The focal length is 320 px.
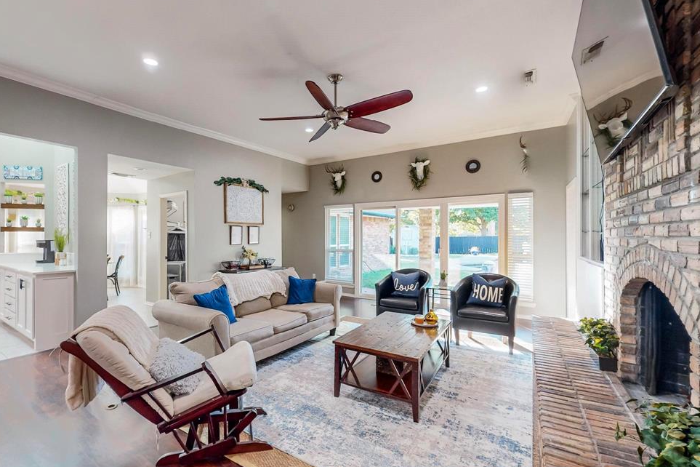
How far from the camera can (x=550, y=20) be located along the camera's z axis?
8.31 feet

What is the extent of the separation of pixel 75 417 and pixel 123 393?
43.5 inches

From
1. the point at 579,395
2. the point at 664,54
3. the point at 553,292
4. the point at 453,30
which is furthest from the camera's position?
the point at 553,292

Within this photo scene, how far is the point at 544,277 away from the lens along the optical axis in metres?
4.96

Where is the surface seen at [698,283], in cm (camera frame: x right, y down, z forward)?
(133, 19, 124)

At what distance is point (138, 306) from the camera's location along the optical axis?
592 centimetres

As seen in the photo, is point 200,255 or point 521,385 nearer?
point 521,385

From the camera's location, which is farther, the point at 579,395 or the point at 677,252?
the point at 579,395

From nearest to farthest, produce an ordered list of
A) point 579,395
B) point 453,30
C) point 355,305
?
point 579,395 → point 453,30 → point 355,305

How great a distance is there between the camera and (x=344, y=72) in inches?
129

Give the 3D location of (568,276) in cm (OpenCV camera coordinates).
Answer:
(319, 63, 470)

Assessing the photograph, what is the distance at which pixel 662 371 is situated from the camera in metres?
1.90

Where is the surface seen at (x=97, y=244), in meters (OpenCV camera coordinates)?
(-3.13, 0.14, 3.88)

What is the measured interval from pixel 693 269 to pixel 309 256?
21.9ft

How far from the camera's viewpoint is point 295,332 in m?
3.58

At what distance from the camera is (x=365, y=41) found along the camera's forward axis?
2.77 meters

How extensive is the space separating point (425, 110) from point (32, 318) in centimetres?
537

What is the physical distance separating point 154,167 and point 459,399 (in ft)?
16.6

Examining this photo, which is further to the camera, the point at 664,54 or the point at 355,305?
the point at 355,305

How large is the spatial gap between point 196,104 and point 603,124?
4.24 m

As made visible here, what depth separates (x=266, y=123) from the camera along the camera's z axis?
481 cm

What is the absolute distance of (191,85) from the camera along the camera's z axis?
3.57 meters

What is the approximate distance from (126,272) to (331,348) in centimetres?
738
